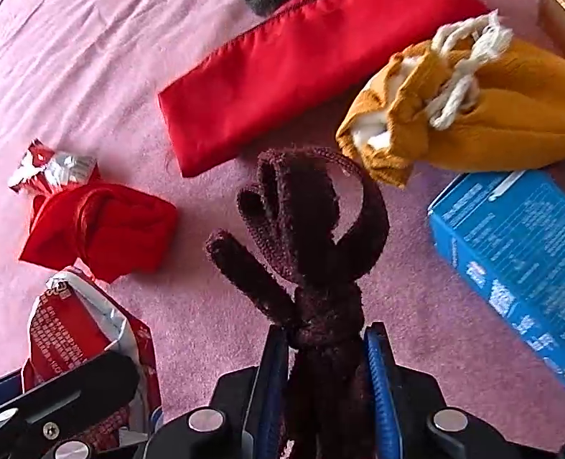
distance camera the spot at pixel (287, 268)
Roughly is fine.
roughly 0.12 metres
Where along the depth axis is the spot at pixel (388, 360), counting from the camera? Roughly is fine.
roughly 0.10 metres
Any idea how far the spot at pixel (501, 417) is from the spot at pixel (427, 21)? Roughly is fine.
roughly 0.19 metres
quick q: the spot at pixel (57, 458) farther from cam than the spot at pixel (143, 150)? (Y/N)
N
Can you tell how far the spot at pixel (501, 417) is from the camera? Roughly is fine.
roughly 0.16 metres
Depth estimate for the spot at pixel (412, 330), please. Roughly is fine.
roughly 0.19 metres
